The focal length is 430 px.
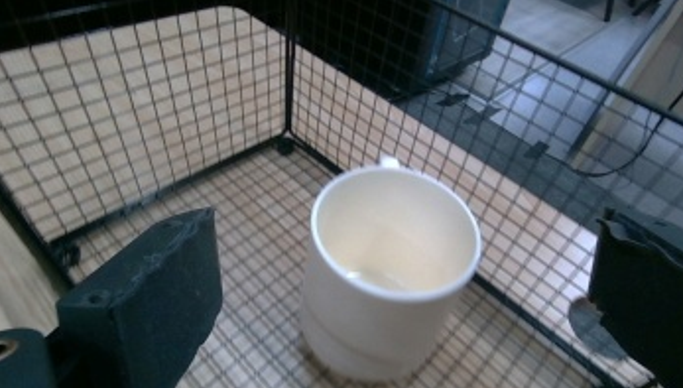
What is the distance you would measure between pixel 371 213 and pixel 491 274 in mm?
111

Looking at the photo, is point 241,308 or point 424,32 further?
point 424,32

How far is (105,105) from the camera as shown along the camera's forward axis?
15.70 inches

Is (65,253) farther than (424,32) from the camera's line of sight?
No

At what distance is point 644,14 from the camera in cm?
248.6

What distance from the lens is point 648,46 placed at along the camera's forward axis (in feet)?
3.701

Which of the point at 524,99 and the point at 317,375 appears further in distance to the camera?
the point at 524,99

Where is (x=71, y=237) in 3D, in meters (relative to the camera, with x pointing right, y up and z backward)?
(-0.172, -0.028, -0.283)

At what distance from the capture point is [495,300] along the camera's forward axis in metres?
0.287

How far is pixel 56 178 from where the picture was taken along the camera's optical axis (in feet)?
1.081

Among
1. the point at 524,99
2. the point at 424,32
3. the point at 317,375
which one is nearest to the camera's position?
the point at 317,375

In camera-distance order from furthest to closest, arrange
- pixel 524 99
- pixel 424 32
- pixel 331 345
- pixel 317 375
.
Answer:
1. pixel 524 99
2. pixel 424 32
3. pixel 317 375
4. pixel 331 345

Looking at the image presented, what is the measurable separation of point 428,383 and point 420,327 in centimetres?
7.1

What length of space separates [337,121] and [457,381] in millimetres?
257

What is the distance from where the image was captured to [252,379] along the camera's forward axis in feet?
0.774

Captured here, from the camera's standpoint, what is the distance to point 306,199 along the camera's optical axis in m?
0.335

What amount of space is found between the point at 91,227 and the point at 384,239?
19.4 centimetres

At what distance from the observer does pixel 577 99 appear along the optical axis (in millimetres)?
1659

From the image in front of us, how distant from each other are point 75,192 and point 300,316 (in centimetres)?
19.6

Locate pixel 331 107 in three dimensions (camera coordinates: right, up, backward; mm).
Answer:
(-9, 86, -430)

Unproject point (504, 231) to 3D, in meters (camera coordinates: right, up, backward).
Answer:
(0.131, -0.030, -0.335)

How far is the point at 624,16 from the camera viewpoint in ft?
7.975

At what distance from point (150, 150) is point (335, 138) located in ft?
0.512
